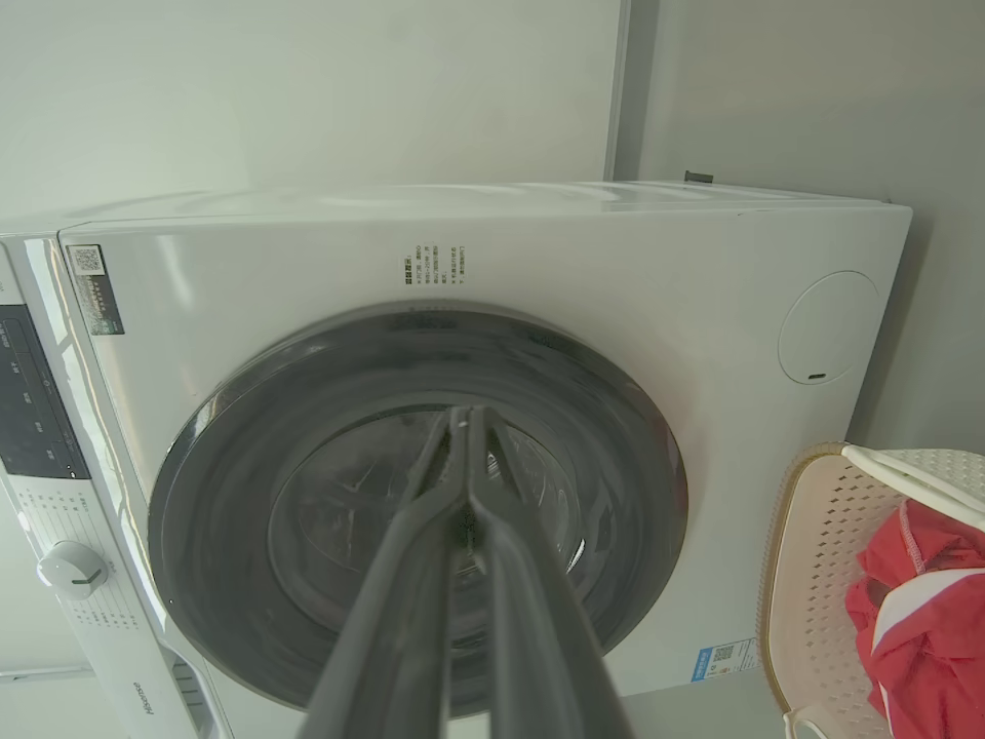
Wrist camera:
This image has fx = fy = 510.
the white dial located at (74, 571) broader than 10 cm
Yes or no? no
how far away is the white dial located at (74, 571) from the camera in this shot about 47.6 cm
